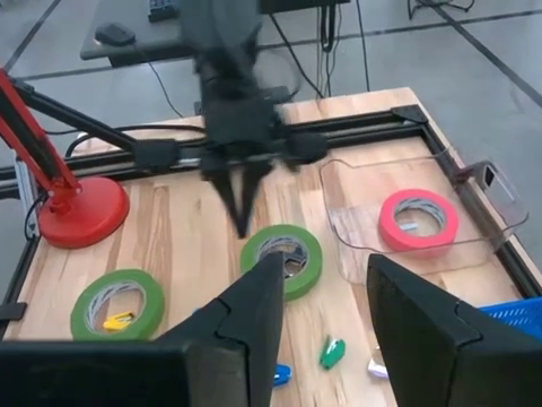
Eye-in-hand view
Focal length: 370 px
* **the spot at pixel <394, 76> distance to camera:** 2.53 m.
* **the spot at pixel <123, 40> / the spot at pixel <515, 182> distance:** 1.79 m.
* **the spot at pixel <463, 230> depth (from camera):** 0.56 m.
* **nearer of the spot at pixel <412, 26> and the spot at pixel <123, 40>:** The spot at pixel <123, 40>.
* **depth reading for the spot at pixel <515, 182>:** 1.74 m.
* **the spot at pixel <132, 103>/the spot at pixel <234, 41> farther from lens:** The spot at pixel <132, 103>.
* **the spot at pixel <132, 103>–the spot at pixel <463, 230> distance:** 2.47 m.
